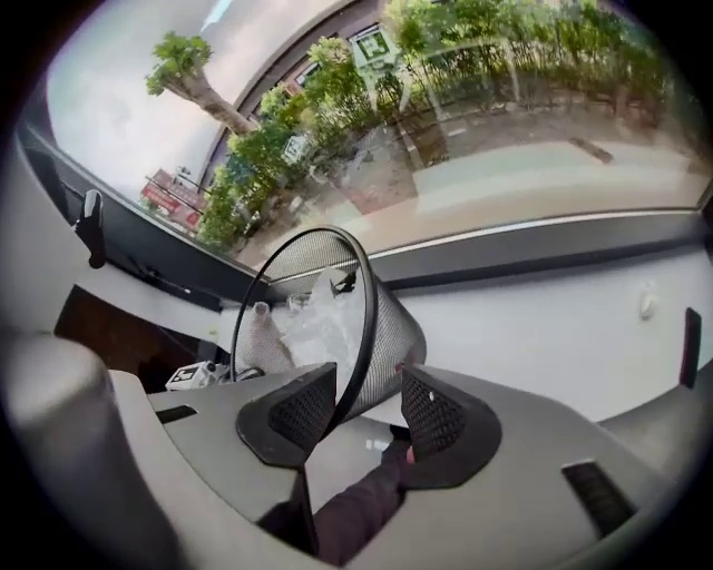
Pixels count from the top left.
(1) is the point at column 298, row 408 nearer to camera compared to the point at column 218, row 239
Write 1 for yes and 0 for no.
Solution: 1
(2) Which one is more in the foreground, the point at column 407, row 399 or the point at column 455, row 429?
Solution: the point at column 455, row 429
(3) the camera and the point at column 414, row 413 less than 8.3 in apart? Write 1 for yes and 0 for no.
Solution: 1
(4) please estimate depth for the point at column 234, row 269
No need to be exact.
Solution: ~20 in
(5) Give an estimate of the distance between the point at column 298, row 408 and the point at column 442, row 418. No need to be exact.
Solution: ~3 in
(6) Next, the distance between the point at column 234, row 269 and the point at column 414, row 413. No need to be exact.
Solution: ~25 in
